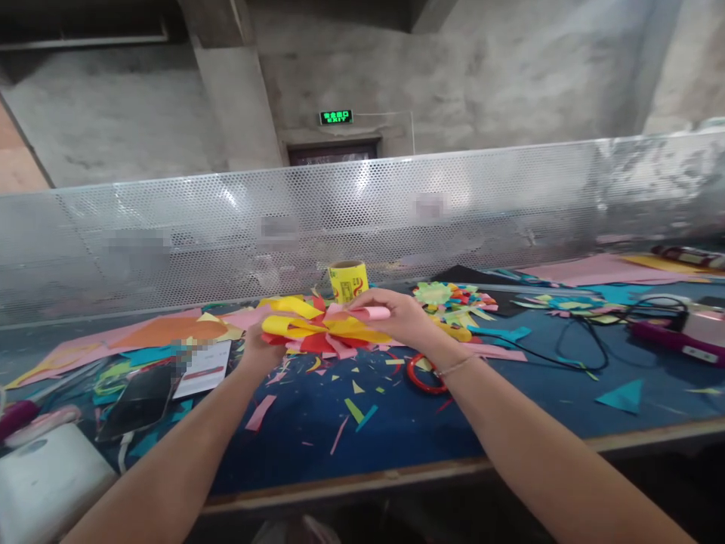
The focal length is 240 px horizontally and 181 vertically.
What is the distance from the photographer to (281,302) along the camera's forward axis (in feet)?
1.307

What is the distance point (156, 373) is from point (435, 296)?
0.612m

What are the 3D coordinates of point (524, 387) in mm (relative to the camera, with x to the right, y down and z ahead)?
(208, 201, 346)

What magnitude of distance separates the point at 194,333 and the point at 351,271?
1.402 ft

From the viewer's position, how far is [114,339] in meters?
0.504

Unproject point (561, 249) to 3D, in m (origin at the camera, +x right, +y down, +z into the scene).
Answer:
(0.720, -0.109, 0.998)

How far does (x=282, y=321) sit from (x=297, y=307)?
132 mm

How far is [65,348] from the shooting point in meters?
0.476

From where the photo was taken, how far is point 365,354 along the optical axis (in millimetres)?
422

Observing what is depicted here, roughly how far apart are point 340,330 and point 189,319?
1.741ft

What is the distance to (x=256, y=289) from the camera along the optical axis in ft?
2.596

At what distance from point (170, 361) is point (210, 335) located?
0.101m

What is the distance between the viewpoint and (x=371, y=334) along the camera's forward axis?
0.328 m

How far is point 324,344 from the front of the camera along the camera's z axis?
0.992 feet

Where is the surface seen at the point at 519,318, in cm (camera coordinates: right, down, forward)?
(31.5, 12.8, 54.2)

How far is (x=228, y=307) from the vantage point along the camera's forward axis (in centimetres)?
69.1

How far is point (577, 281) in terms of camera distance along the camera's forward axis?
29.03 inches
